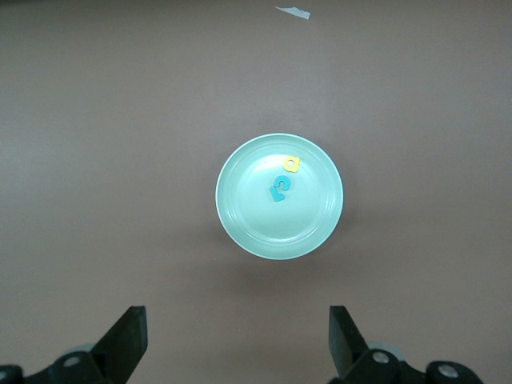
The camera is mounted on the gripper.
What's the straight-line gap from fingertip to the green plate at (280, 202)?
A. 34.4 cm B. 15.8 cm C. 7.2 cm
A
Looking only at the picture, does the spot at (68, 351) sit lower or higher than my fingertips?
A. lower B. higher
A
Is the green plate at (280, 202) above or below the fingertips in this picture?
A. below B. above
B
